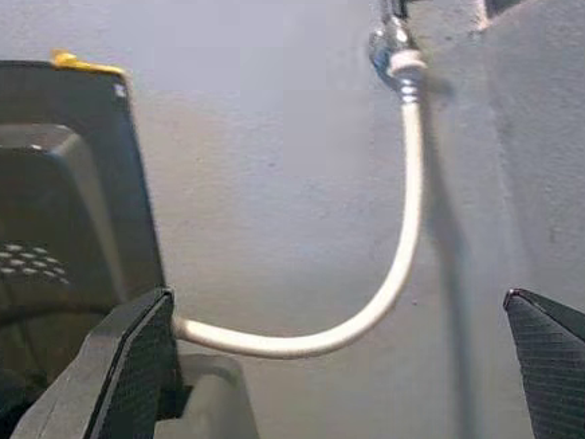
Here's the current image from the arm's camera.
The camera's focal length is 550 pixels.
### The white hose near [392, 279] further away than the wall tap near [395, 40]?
No

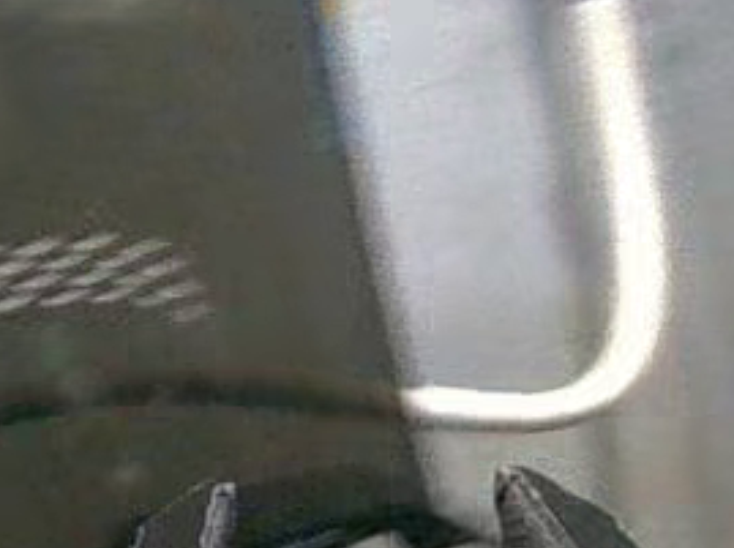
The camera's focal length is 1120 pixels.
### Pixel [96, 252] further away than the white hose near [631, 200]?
No

